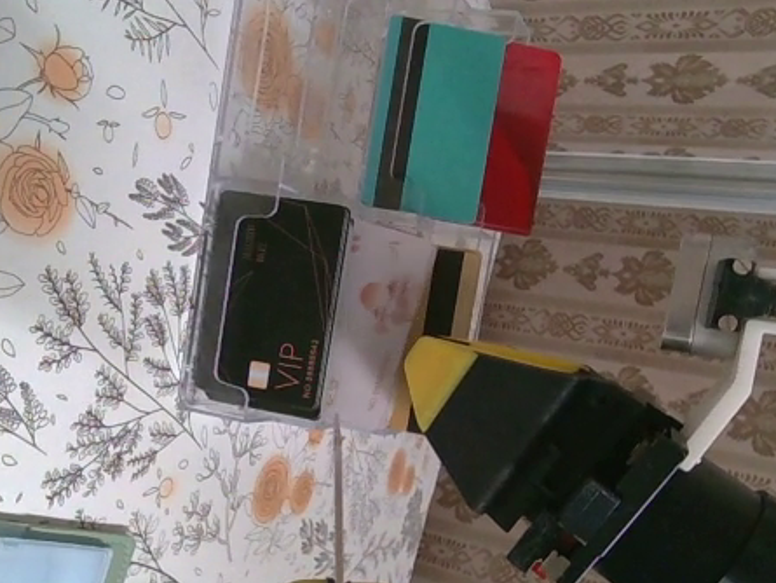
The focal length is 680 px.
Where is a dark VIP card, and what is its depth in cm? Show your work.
Pixel: (290, 243)
Edge pixels: (253, 405), (286, 199)
Apparent size = sqrt((286 - 253)**2 + (405 - 199)**2) = 209 px
Actual size ~ 8.8 cm
Depth = focal length * actual size / apparent size = 680 * 8.8 / 209 = 28.6 cm
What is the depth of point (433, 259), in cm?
30.8
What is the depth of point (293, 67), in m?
0.324
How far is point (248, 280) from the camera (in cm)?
28.8
